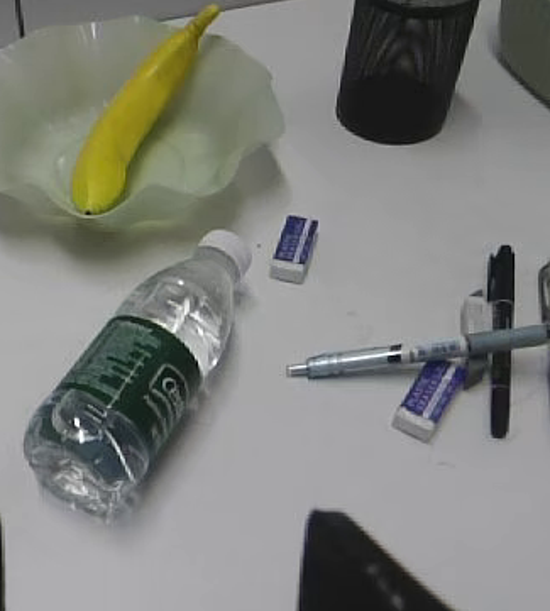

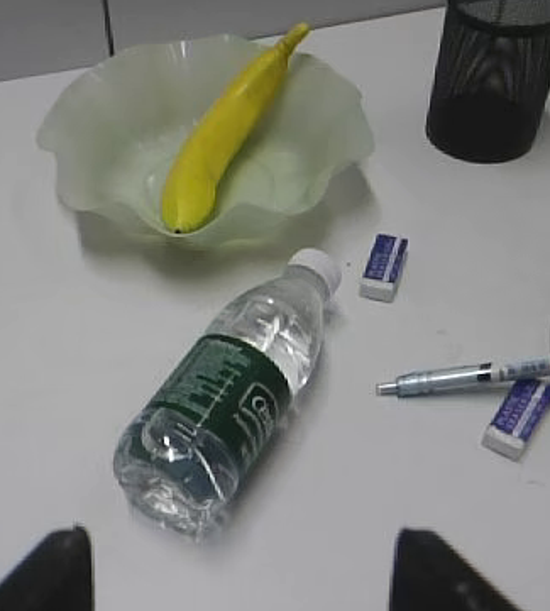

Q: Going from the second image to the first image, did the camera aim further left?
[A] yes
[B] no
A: [B]
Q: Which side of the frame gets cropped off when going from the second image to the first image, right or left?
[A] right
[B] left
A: [B]
